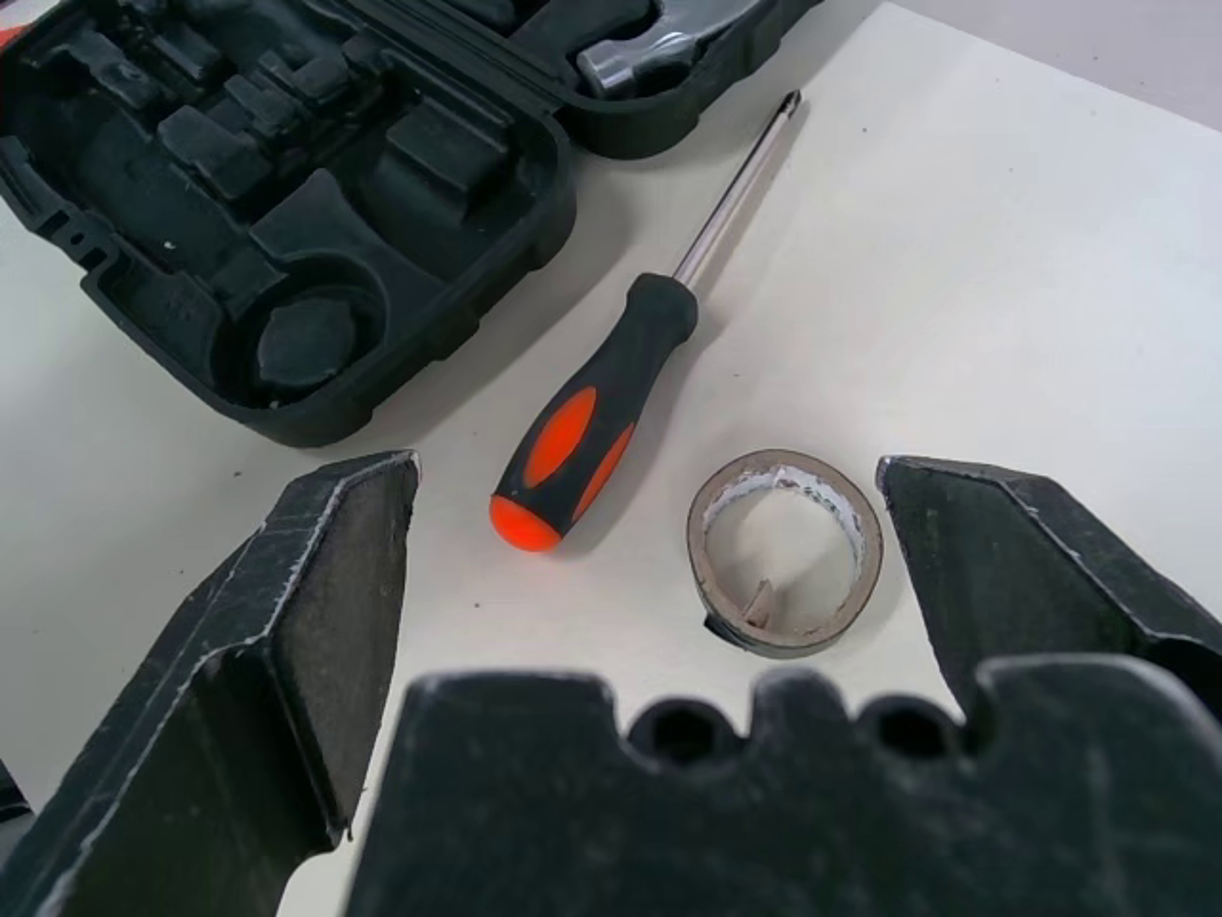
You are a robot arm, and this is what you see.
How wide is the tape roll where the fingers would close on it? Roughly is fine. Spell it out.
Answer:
Five centimetres.
